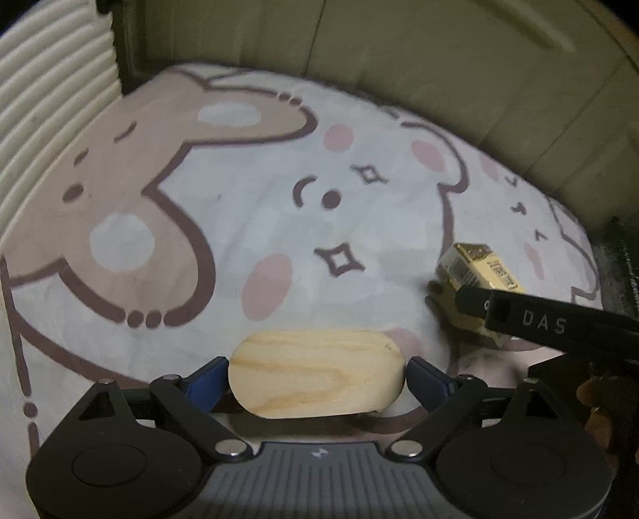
How broad is the oval wooden board at column 316, row 373? Roughly is fine. 0.04 m
Do you think the cartoon-print cloth at column 240, row 224 or the pack at column 475, row 272 is closer to the camera? The pack
